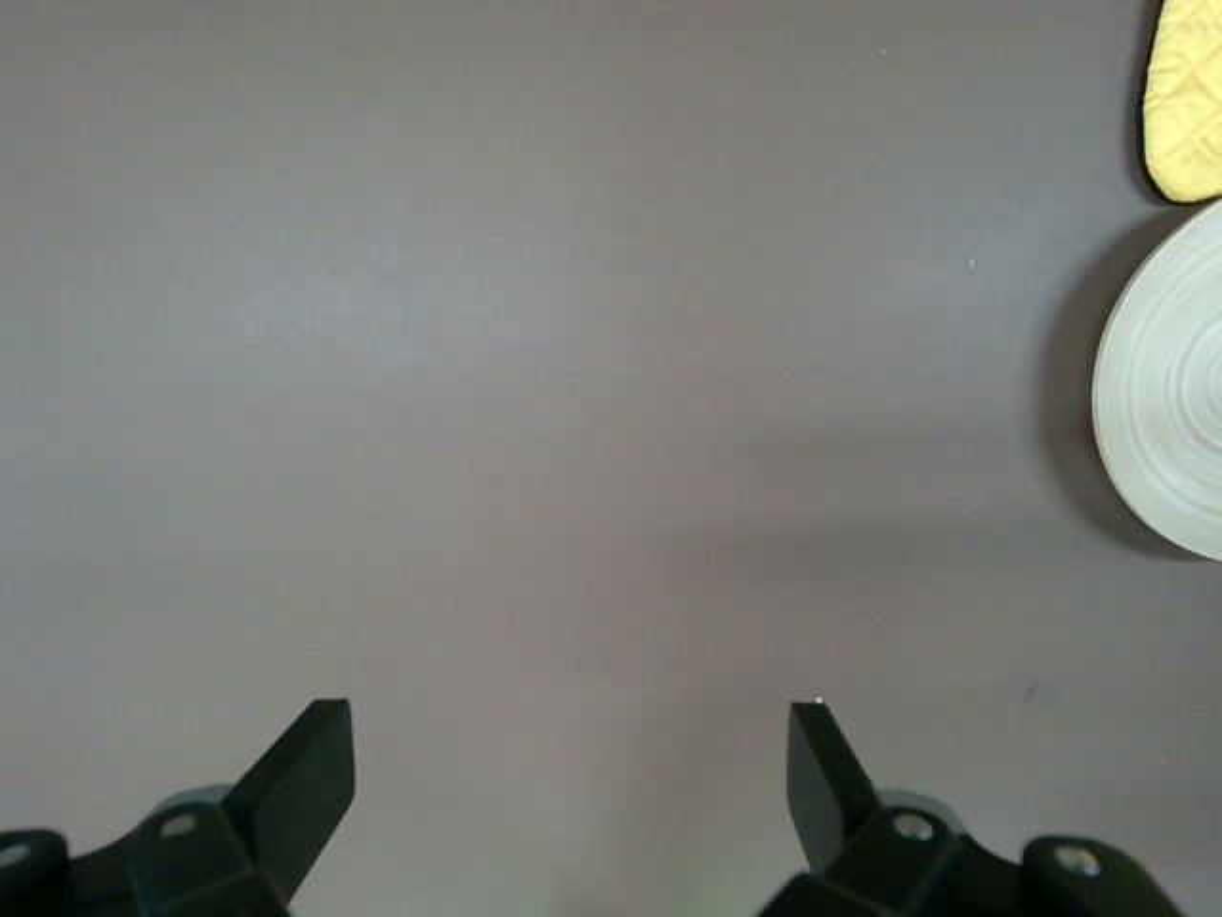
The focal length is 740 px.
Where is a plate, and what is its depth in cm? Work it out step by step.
Pixel: (1156, 396)
Opposite edges: (1157, 247), (1157, 532)
Span in the image = 532 − 247 = 285 px
Actual span ≈ 22.9 cm
Distance = focal length × actual span ÷ span in the image = 740 × 22.9 ÷ 285 = 59.5 cm
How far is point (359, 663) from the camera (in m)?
0.654
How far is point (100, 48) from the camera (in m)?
0.582
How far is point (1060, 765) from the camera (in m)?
0.662
